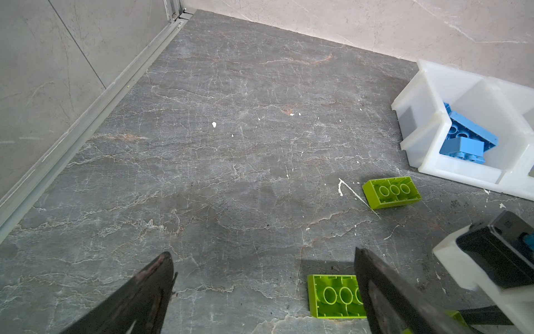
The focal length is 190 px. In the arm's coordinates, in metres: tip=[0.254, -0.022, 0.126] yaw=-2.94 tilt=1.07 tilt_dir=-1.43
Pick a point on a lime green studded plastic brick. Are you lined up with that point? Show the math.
Lime green studded plastic brick: pixel (334, 295)
Where the gripper would land, going straight down: (251, 281)
Error right in the picture: about 0.078 m
Error up in the picture: about -0.012 m
Picture right, in the arm's axes = (cos(yaw), sin(yaw)) = (cos(-2.94), sin(-2.94)) = (-0.980, -0.200)
Picture up, in the arm's axes = (-sin(yaw), cos(yaw)) = (0.200, -0.980)
Move = error right * picture right + error up * picture up = 0.078 * (-0.980, -0.200) + (-0.012) * (0.200, -0.980) = (-0.079, -0.004) m
New position = tip + move = (0.254, -0.022) + (-0.079, -0.004) = (0.175, -0.026) m
Distance to move = sqrt((-0.079)^2 + (-0.004)^2) = 0.079 m
Lined up (within 0.02 m)? 0.079 >= 0.02, so no
